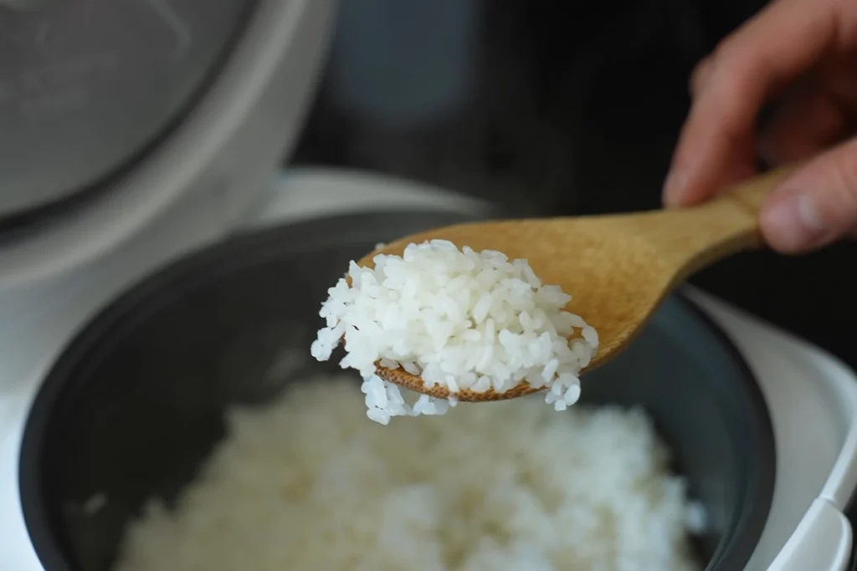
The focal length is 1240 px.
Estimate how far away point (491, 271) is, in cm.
27.3
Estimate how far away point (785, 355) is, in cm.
32.8
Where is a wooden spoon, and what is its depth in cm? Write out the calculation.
Pixel: (608, 261)
Endpoints: (378, 367), (789, 169)
Span in pixels = sqrt((789 - 378)**2 + (367 - 169)**2) = 456 px
Actual span ~ 11.5 cm
Depth = focal length * actual span / span in pixels = 1240 * 11.5 / 456 = 31.3 cm
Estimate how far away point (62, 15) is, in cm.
29.8
